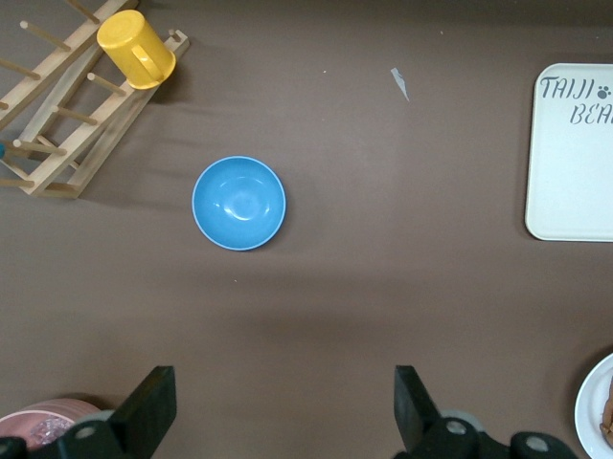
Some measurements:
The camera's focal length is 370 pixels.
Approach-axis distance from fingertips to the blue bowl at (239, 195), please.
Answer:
408 millimeters
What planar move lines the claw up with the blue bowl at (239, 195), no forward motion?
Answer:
left 96 millimeters, then up 85 millimeters
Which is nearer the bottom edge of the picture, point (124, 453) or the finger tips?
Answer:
point (124, 453)
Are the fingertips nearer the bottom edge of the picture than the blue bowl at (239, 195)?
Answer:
yes
